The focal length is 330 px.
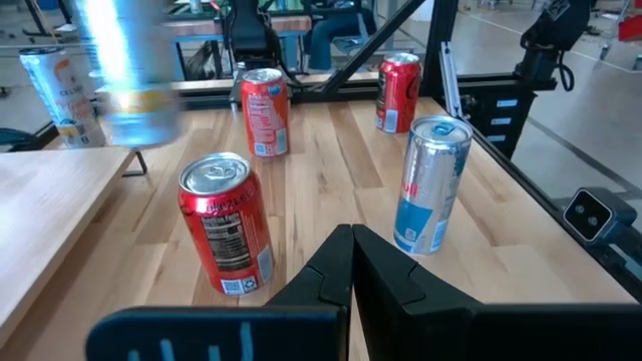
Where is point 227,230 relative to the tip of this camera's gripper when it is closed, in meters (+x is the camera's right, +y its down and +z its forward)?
(-0.084, 0.017, 0.139)

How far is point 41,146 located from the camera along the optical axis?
0.54 metres

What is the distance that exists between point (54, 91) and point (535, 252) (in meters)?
0.67

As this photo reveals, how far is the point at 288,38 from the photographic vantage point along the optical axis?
5.824 ft

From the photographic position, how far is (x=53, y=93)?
47.8 centimetres

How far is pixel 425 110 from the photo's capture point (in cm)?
64.6

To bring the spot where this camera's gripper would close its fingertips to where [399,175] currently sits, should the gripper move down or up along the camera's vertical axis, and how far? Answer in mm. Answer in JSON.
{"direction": "up", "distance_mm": 29}

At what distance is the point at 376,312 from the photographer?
2.93 inches

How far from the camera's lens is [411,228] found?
32.4 centimetres

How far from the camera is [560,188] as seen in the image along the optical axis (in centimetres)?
171.0

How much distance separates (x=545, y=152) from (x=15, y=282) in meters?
2.40

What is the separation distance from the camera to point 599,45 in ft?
13.05

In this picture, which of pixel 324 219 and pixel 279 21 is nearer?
pixel 324 219

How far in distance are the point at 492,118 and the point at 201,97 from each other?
0.64 m

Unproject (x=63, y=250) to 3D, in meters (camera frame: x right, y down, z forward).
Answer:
(-0.245, 0.063, 0.303)

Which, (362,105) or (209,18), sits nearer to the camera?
(362,105)

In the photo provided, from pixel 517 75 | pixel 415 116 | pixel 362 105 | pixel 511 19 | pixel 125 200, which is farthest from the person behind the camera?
pixel 511 19

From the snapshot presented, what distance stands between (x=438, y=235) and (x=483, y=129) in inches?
20.25

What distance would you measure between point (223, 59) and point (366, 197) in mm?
2701

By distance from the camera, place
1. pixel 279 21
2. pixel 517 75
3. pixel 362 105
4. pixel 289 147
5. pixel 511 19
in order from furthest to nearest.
pixel 511 19 > pixel 279 21 > pixel 517 75 > pixel 362 105 > pixel 289 147

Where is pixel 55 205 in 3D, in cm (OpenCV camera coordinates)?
(-29.3, 2.4, 35.2)

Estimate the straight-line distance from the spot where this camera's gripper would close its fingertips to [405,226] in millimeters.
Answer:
234

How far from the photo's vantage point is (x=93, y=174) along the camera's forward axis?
0.40 meters

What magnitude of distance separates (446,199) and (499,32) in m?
4.80

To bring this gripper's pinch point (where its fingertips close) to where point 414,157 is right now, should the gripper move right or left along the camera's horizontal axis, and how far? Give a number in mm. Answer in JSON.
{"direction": "right", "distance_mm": 71}

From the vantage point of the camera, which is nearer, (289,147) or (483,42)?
(289,147)

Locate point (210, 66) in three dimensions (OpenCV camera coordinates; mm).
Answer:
(-849, -877, 2431)
